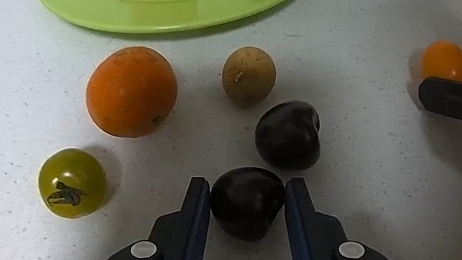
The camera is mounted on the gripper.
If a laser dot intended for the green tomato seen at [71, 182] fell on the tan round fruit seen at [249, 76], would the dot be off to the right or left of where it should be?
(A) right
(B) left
A
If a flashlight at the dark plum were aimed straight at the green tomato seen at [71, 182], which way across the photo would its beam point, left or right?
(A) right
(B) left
B
